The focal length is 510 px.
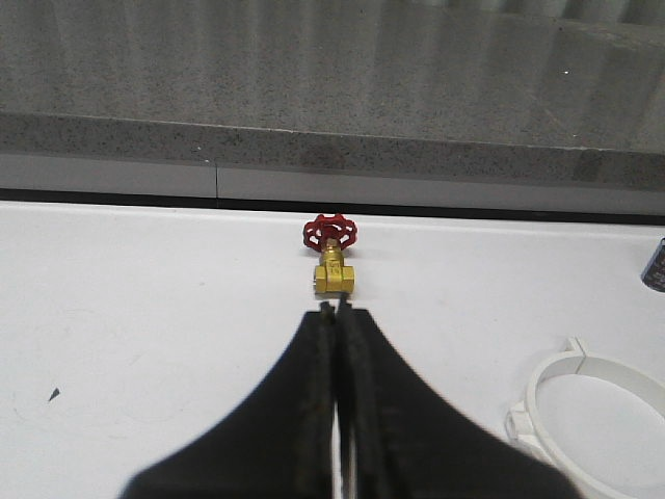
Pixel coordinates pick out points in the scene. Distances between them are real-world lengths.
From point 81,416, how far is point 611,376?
39.4 cm

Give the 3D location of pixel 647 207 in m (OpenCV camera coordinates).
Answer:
(0.362, -0.022, 0.591)

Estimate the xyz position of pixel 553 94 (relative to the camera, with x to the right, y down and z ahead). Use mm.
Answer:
(282, -169, 658)

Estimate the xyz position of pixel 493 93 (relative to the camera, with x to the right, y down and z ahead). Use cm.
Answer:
(19.9, -16.6, 63.9)

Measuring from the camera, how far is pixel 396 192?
558 mm

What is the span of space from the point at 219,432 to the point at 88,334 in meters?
0.373

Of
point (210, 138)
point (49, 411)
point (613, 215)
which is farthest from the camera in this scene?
point (613, 215)

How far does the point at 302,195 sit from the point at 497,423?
0.297m

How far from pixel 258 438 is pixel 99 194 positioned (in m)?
0.529

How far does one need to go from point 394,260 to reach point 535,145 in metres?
0.186

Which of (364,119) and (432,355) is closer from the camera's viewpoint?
(432,355)

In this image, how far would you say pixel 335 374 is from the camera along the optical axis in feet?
0.357

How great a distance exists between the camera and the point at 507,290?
48.3cm

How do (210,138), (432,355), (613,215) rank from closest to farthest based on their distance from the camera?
(432,355)
(210,138)
(613,215)

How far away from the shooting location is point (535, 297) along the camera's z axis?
47.8 cm

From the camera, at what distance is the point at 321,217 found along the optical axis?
18.77 inches

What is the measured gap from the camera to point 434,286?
479 millimetres

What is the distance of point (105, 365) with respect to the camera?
1.227 feet

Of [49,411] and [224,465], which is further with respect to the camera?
[49,411]

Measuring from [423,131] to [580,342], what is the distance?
0.801 ft

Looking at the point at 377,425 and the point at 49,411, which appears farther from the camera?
the point at 49,411

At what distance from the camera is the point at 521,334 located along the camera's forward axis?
1.440 ft

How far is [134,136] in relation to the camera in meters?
0.488
